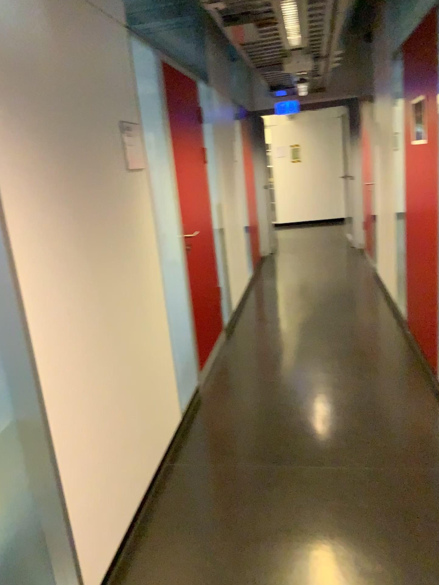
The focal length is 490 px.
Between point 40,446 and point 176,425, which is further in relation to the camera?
point 176,425

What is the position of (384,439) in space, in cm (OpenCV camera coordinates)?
(85, 76, 255)

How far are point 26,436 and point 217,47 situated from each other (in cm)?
408

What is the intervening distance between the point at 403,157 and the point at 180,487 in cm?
247

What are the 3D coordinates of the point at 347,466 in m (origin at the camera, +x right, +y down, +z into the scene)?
(0.62, 0.84, 2.36)

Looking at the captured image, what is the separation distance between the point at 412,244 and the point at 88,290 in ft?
7.33

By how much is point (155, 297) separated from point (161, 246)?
36 cm

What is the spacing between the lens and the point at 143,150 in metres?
2.53

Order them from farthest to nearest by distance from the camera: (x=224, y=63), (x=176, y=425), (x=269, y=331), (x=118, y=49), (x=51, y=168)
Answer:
(x=224, y=63), (x=269, y=331), (x=176, y=425), (x=118, y=49), (x=51, y=168)

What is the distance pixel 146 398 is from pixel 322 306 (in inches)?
111

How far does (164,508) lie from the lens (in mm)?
2200

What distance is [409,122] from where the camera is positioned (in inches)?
116

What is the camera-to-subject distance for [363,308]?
4.62 meters

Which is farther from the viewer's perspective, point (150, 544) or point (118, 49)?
point (118, 49)

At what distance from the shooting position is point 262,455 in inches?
99.0

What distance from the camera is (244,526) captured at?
2046 mm

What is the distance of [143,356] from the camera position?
7.84 feet

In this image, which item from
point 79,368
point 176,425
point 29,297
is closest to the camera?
point 29,297

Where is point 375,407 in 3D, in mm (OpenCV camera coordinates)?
(907, 667, 2861)

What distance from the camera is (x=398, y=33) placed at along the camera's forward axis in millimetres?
3583

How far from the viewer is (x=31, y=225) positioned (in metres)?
1.48

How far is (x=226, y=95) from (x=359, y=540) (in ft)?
13.6

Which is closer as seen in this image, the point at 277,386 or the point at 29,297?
the point at 29,297
